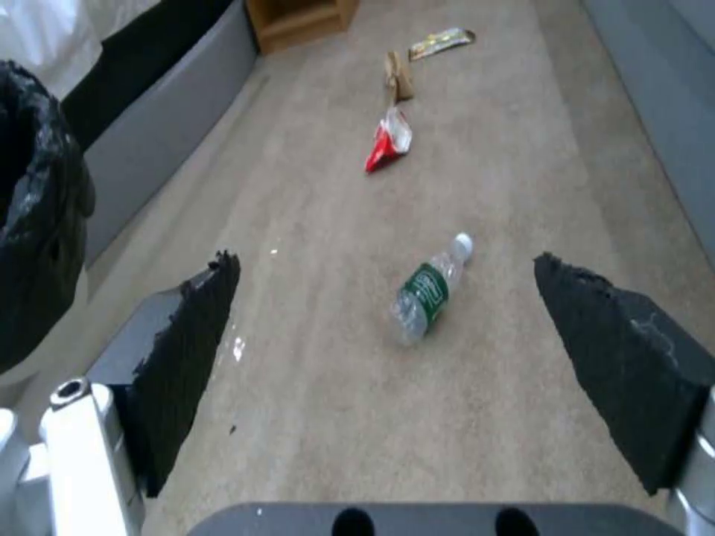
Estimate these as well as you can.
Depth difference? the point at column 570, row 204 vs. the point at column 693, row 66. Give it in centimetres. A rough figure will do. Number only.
12
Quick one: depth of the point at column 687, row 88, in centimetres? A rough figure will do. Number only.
52
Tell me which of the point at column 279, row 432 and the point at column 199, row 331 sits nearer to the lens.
point at column 199, row 331
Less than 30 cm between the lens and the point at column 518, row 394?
no
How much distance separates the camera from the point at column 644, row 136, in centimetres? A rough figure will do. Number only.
66
